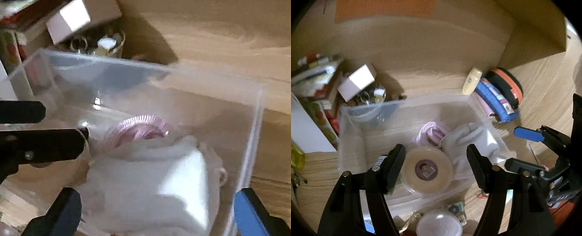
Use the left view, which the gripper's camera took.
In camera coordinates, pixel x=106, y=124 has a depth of 28.6 cm.
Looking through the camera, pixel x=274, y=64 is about 29.5 cm away.
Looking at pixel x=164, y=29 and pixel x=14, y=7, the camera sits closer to pixel x=14, y=7.
